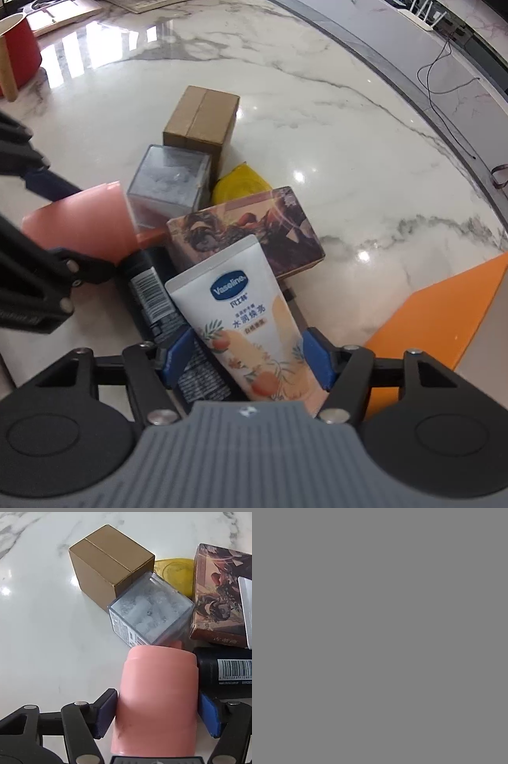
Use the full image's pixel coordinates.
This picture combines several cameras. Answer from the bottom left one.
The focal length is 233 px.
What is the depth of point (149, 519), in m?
0.268
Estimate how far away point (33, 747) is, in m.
0.061
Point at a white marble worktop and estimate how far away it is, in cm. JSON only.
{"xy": [37, 623], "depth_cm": 20.1}
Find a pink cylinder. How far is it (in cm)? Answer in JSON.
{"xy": [157, 695], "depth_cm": 12.0}
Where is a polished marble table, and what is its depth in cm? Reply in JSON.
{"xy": [37, 605], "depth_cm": 20.9}
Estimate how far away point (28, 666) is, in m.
0.184
